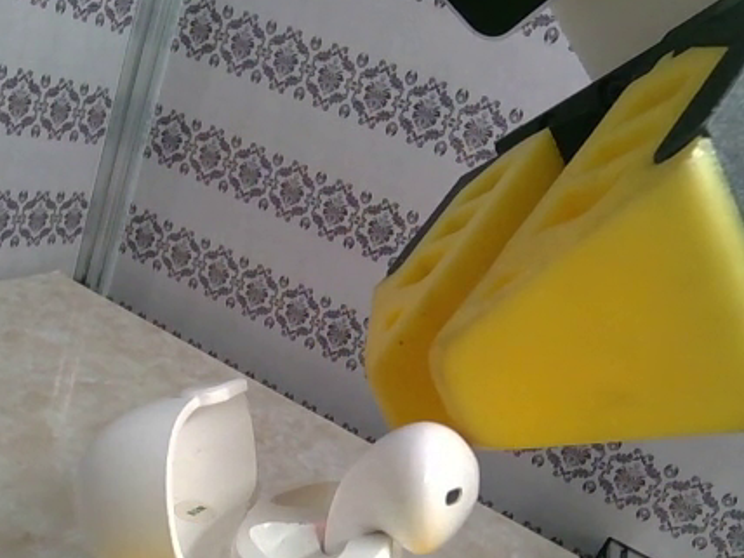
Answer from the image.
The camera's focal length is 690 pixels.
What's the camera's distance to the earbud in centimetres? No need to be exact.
8cm.

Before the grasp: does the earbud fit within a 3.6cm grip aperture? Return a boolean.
True

